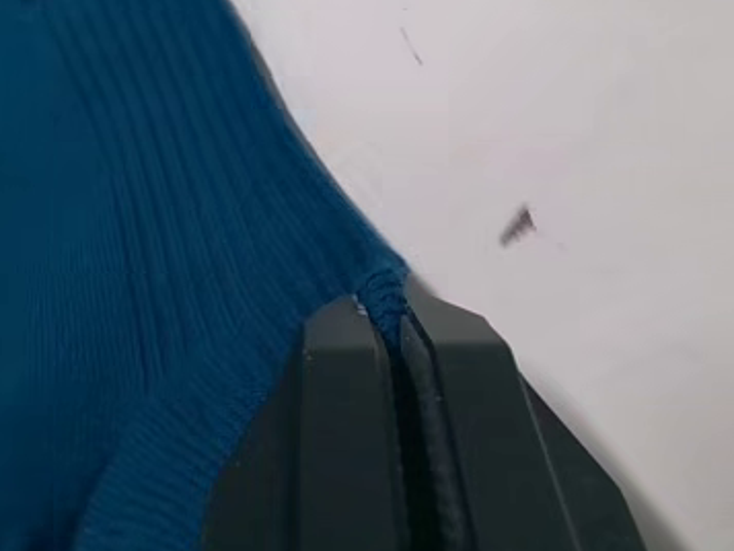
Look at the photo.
(1) Looking at this photo, what's the depth of the surface at (640, 490) (cm)? Reply in plain English.
Solution: Estimated at 10.2 cm.
(2) Looking at this photo, what's the depth of the surface at (432, 196) (cm)? Reply in plain English.
Solution: Estimated at 12.8 cm.
(3) Looking at this photo, what's the depth of the surface at (179, 243) (cm)? Reply in plain English.
Solution: Estimated at 12.8 cm.
(4) Looking at this photo, what's the depth of the surface at (595, 535) (cm)? Reply in plain English.
Solution: Estimated at 6.4 cm.
(5) Looking at this photo, what's the depth of the surface at (360, 469) (cm)? Reply in plain English.
Solution: Estimated at 6.5 cm.
